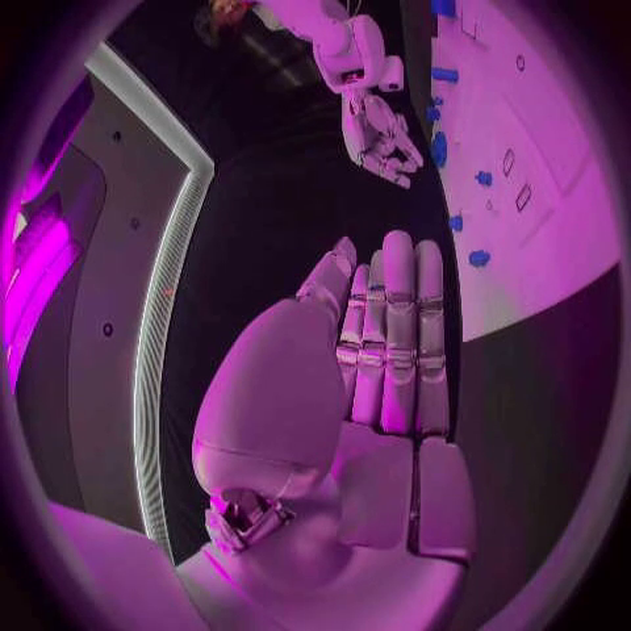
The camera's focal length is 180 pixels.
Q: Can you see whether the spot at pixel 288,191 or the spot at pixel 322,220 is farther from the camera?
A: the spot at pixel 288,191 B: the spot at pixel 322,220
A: A
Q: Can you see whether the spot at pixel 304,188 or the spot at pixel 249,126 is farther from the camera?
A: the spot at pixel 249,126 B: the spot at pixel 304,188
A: A
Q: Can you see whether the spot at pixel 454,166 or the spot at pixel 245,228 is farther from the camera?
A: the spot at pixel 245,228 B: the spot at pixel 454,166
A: A
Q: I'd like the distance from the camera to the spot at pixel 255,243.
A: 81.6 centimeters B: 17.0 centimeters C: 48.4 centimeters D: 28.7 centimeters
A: A
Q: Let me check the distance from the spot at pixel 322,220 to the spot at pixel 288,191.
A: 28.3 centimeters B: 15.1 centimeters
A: A
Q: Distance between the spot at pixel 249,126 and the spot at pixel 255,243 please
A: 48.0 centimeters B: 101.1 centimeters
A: B
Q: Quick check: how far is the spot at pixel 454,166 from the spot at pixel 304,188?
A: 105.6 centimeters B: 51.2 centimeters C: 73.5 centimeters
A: C
